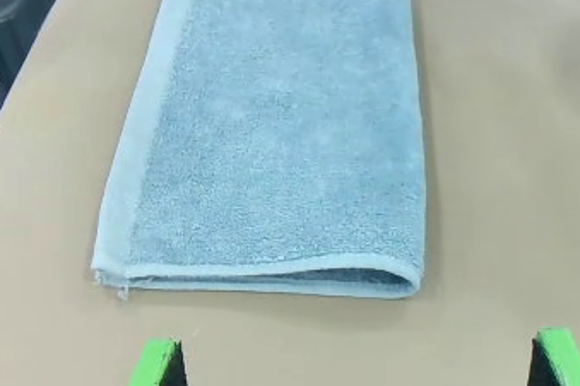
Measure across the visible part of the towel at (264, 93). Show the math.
Real span ≈ 18.0 cm
Opposite edges: (135, 88), (417, 100)
Span in pixels = √((417 − 135)² + (100 − 88)²) = 282 px
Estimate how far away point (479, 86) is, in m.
0.409
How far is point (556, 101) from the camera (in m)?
0.408
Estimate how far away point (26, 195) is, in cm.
32.3
